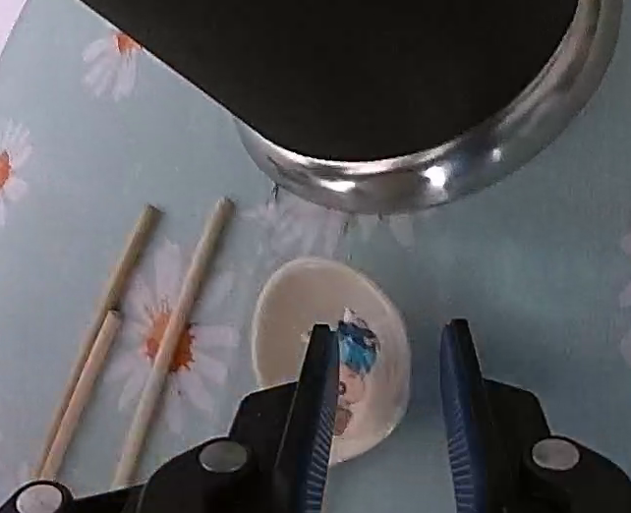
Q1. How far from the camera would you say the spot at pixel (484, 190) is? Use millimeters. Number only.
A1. 137

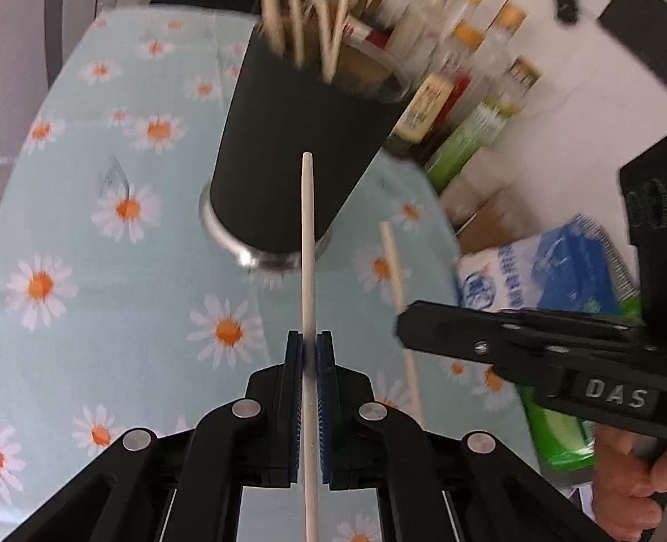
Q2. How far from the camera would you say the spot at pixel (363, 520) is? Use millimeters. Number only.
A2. 203

